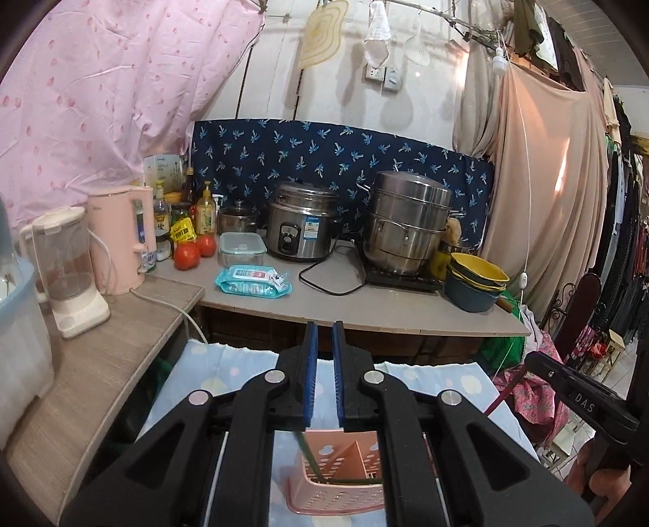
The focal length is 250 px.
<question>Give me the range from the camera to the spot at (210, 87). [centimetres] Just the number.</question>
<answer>83.3</answer>
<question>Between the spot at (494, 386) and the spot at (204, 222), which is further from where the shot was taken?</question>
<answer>spot at (204, 222)</answer>
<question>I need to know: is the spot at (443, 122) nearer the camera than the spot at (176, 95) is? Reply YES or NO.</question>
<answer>NO</answer>
